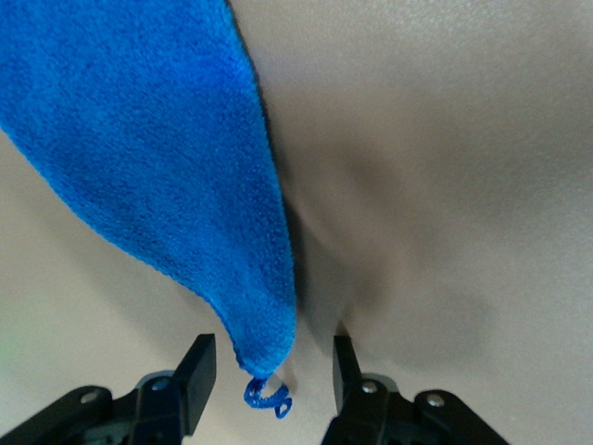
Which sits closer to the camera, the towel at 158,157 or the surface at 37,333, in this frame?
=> the towel at 158,157
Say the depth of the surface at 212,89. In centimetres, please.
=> 11.5cm
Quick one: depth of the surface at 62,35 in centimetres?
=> 11.6cm
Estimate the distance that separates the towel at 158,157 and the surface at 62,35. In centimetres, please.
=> 4.8cm
